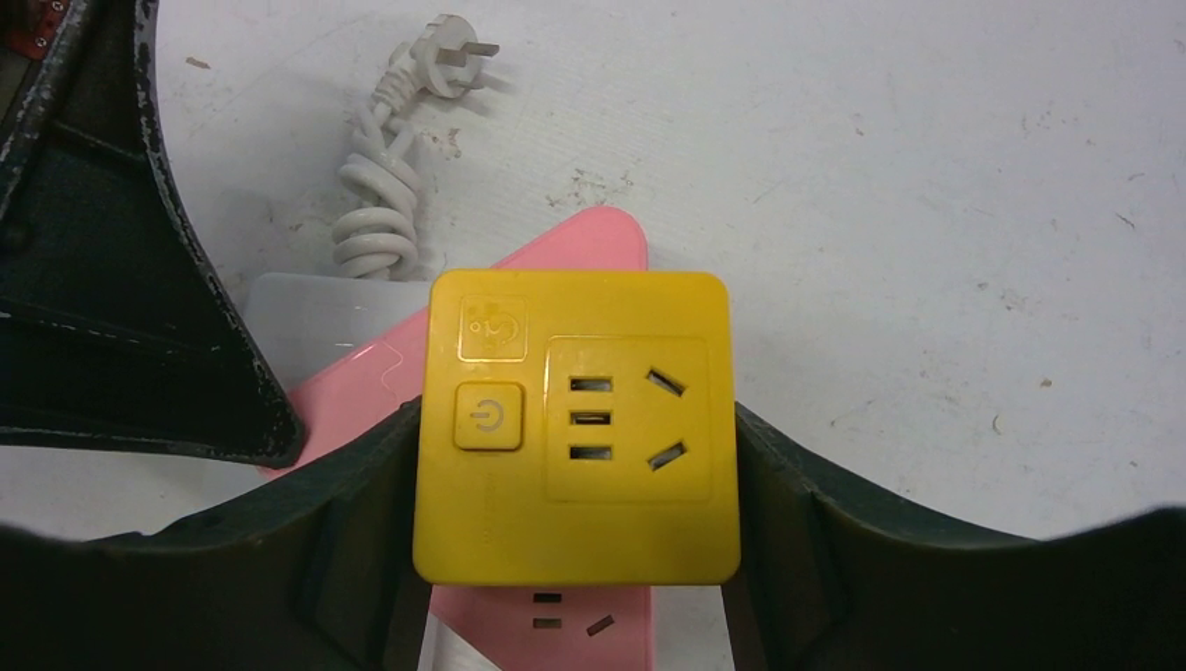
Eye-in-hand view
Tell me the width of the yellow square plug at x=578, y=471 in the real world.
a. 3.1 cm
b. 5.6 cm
b
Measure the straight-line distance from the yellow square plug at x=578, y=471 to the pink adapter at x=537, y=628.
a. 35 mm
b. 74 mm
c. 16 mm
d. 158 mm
b
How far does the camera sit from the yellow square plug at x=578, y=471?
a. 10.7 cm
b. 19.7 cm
a
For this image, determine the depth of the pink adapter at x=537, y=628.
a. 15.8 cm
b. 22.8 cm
a
